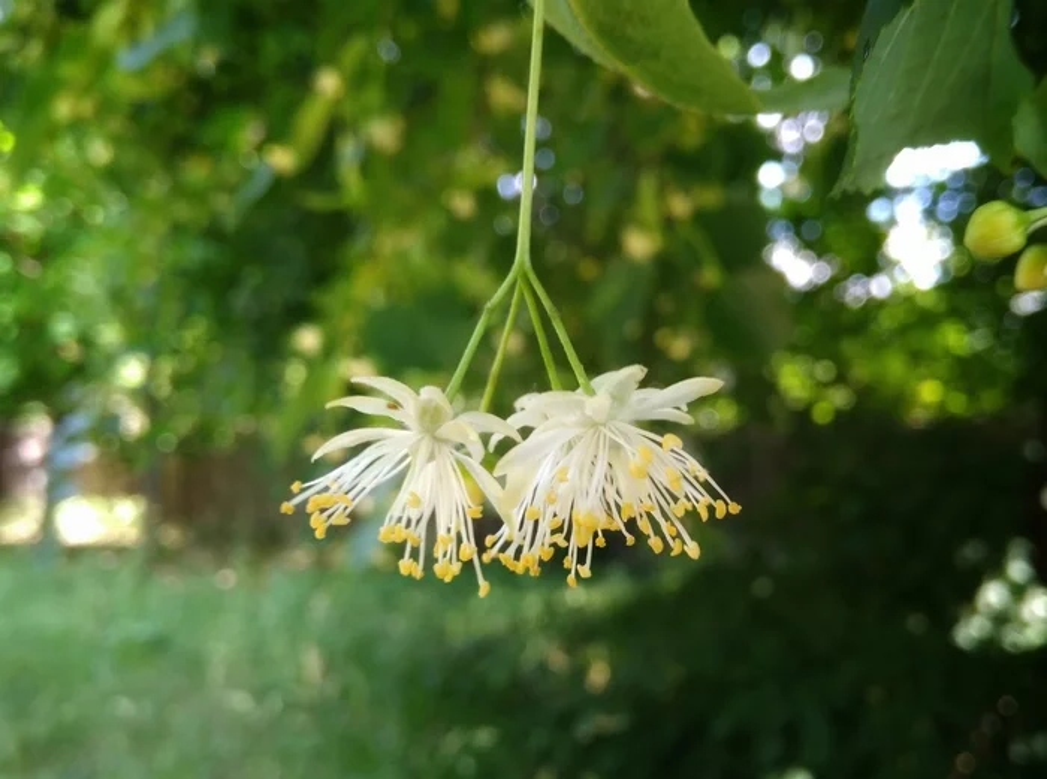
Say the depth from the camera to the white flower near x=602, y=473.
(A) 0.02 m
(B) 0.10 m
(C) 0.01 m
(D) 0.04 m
(B) 0.10 m
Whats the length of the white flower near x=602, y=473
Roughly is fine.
0.02 m
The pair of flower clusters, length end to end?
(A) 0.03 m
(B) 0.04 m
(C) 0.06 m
(A) 0.03 m
